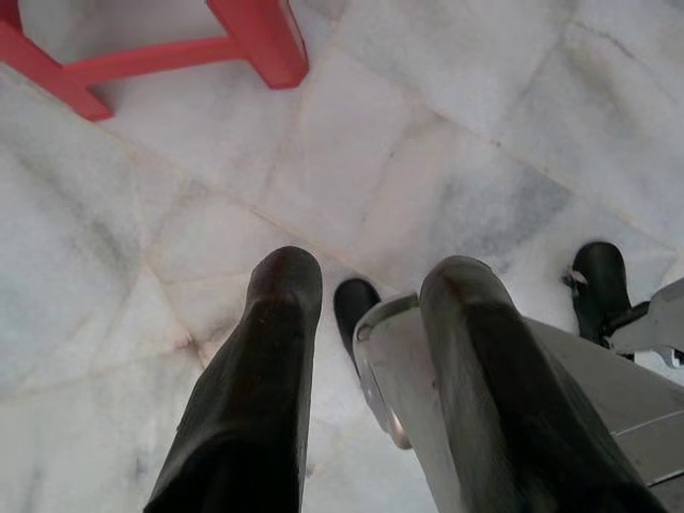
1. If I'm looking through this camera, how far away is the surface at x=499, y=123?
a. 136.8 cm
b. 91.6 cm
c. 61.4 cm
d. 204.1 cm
c
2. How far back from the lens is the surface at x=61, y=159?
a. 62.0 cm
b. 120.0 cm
a
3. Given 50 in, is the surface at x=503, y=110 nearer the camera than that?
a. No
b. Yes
b
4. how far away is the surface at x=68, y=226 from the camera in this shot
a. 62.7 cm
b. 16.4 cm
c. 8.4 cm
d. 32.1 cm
a
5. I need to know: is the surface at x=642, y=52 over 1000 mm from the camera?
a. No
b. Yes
a
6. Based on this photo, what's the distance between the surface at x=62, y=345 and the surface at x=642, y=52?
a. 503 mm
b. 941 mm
b
